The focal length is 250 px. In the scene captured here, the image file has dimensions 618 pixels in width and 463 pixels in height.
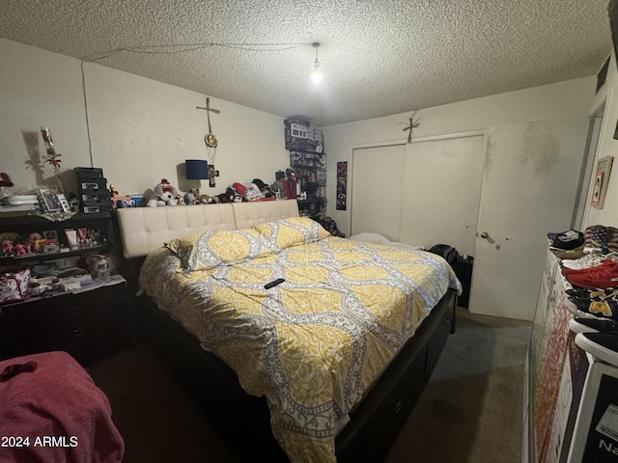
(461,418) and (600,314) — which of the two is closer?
(600,314)

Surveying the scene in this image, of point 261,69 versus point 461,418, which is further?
point 261,69

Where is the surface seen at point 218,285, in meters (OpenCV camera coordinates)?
(-0.60, 0.36, 1.69)

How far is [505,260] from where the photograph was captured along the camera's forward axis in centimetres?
279

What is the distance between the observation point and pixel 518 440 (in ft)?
4.86

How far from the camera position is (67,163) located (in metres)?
2.11

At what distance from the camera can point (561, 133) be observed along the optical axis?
2.42m

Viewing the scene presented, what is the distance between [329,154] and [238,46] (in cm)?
254

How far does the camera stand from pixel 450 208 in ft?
10.8

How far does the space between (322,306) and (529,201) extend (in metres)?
2.62

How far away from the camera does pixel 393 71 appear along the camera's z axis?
7.54 feet

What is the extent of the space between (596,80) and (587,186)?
96cm

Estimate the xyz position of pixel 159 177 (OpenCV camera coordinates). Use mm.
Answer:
(-1538, -553, 2623)

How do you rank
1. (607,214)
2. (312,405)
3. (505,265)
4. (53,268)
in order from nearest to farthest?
(312,405) < (607,214) < (53,268) < (505,265)

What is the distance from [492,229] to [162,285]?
3.32 meters

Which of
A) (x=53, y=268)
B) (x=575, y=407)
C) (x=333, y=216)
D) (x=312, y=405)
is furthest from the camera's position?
(x=333, y=216)

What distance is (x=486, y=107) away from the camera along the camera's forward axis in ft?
9.46

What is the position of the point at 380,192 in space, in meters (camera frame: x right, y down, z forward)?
(1.09, -0.60, 3.87)

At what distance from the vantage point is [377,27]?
1.68 meters

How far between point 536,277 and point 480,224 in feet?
2.47

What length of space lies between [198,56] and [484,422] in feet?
10.9

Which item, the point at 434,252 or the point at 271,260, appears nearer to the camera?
the point at 271,260

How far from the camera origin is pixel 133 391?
1802mm
